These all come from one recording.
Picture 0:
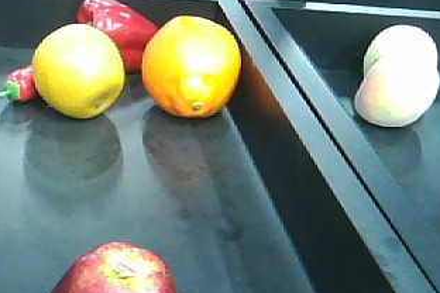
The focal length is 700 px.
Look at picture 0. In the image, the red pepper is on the left.
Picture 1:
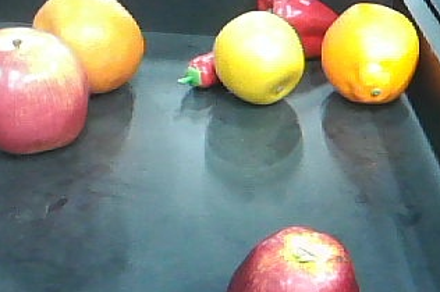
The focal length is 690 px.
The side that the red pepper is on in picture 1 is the right.
